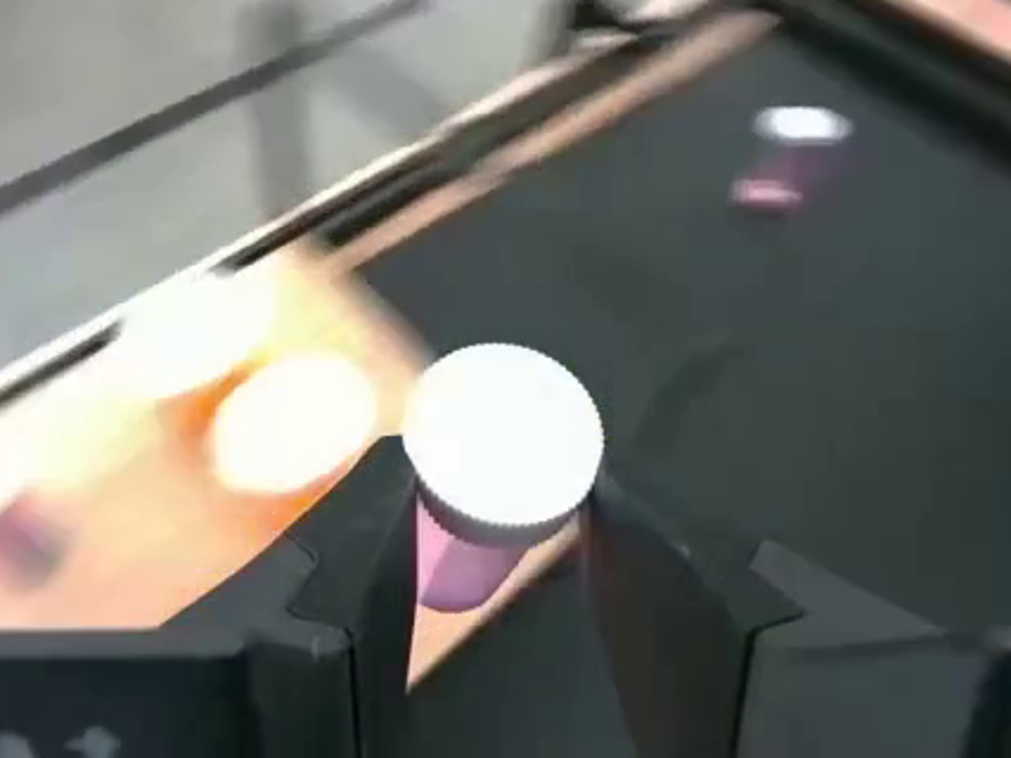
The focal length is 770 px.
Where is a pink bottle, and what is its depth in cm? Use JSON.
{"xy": [493, 474], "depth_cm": 9.1}
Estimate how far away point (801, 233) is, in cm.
45.8
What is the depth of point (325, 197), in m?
0.437
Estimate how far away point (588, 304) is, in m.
0.423
